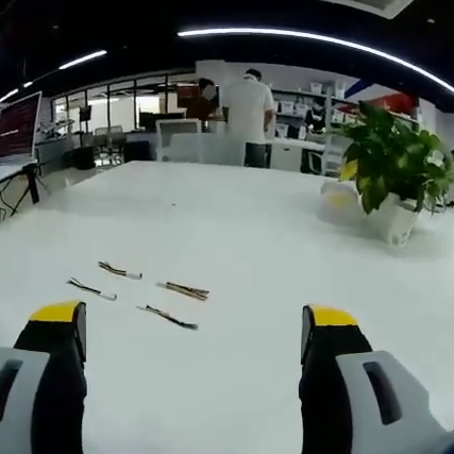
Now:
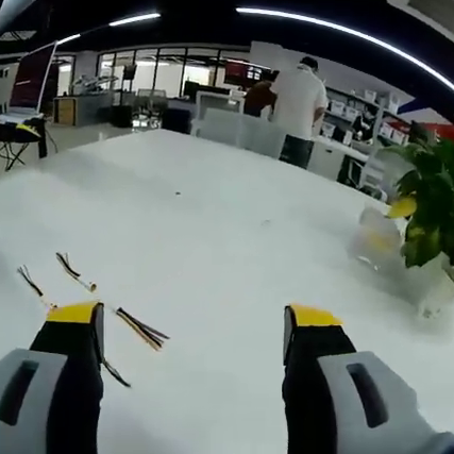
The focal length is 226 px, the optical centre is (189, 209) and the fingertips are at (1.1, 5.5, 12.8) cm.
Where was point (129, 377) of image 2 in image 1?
[192, 322]
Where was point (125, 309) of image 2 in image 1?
[172, 282]
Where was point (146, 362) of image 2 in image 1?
[200, 309]
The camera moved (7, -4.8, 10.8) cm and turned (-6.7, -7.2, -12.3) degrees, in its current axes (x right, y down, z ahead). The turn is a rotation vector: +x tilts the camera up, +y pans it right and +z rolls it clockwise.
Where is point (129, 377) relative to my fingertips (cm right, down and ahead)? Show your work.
Same point in image 1: (192, 322)
Lens distortion: too large to triangulate
Estimated depth: about 17.0 cm
Right of the camera: about -5.9 cm
Down from the camera: about 16.6 cm
Offset = (right, down, depth) - fingertips = (-5.9, 16.6, 17.0) - (1.1, 5.5, 12.8) = (-7.0, 11.1, 4.2) cm
If I closed now, would that point be between the fingertips? no
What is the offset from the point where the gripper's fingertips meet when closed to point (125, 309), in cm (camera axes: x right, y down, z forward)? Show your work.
Same point in image 1: (172, 282)
Lens distortion: too large to triangulate
Estimated depth: about 24.3 cm
Right of the camera: about -7.7 cm
Down from the camera: about 12.0 cm
Offset = (right, down, depth) - fingertips = (-7.7, 12.0, 24.3) - (1.1, 5.5, 12.8) = (-8.8, 6.5, 11.5) cm
If I closed now, would that point be between the fingertips? no
